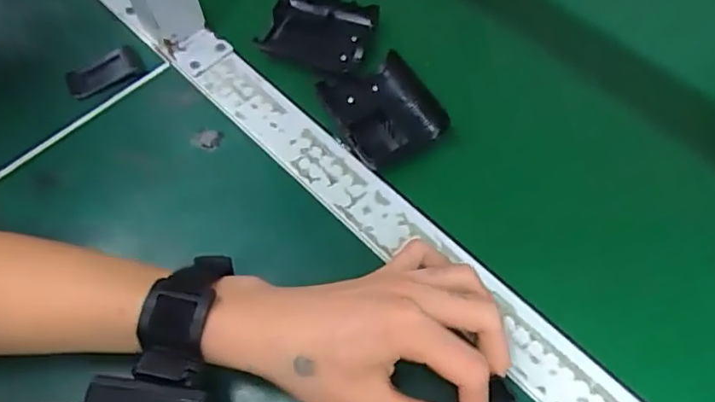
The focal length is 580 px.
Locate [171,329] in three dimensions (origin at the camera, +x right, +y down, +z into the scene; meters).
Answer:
(-0.096, 0.066, 0.306)

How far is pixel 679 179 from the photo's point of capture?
17.01 inches

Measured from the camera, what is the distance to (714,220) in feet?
1.436

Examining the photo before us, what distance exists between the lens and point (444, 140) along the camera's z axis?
412 millimetres

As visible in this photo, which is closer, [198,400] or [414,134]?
[198,400]

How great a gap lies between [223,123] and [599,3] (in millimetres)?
544

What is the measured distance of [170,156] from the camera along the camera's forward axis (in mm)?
424

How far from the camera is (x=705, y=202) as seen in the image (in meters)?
0.434

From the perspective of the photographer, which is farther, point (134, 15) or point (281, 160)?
point (134, 15)

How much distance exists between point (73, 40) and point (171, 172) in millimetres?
144

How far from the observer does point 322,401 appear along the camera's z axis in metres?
0.299

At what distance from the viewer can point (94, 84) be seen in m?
0.451

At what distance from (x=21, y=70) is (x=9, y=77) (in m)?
0.010

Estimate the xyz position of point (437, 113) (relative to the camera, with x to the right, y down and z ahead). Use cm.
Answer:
(5.6, -6.2, 40.8)

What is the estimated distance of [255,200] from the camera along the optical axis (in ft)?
1.334

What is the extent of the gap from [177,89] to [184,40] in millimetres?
42

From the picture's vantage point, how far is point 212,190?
1.351 ft

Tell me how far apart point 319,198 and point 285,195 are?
0.024 meters

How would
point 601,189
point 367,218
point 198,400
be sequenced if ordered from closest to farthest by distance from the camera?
1. point 198,400
2. point 367,218
3. point 601,189

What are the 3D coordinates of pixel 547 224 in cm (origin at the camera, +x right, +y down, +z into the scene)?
(15.5, 1.9, 47.0)

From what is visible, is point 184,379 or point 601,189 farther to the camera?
point 601,189

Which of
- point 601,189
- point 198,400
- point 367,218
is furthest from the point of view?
point 601,189

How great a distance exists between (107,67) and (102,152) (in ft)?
0.236
